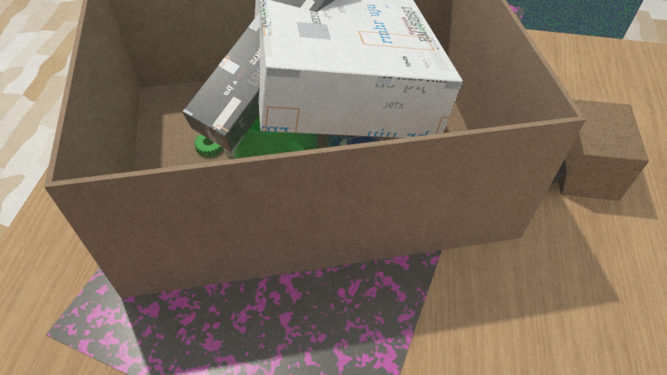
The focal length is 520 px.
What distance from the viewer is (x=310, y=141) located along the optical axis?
0.52 meters

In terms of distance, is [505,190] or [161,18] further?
[161,18]

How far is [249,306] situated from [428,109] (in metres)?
0.24

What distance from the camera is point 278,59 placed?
397 millimetres

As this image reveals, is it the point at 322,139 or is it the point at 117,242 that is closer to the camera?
the point at 117,242

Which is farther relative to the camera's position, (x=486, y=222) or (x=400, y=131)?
(x=486, y=222)

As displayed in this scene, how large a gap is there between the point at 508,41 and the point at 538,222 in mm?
191

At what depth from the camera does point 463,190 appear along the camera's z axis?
450mm

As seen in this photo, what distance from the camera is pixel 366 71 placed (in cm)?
40.6

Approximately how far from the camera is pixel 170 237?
0.43 m

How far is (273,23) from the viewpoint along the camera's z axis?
1.451ft

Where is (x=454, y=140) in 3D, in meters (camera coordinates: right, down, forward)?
(0.092, -0.035, 0.395)

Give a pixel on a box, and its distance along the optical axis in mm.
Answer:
(353, 70), 403 mm

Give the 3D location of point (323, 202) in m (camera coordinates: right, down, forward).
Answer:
(-0.008, 0.013, 0.427)

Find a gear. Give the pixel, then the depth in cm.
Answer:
(205, 148), 59.1 cm

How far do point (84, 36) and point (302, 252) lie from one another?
10.97 inches

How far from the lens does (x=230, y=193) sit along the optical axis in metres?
0.40

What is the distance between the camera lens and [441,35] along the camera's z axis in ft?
2.21

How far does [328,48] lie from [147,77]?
329mm
